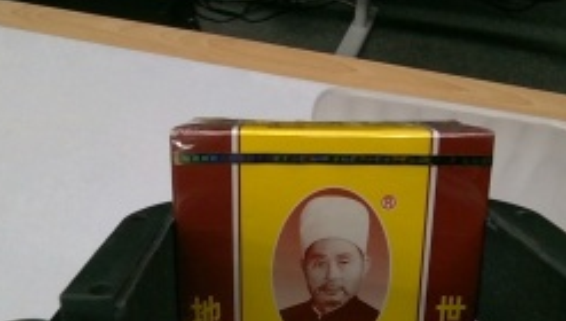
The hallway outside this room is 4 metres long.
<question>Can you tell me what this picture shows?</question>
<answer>A dark red and yellow box with a portrait of a man in a white hat on its front stands in front of a white surface with a wooden edge, with dark gripper parts on either side.</answer>
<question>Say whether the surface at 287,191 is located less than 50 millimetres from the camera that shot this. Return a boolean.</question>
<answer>false</answer>
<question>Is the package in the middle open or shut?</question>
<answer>Shut</answer>
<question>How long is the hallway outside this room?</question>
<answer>4 metres</answer>
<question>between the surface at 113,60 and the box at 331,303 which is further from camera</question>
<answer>the surface at 113,60</answer>
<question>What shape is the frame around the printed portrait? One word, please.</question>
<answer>Oval</answer>
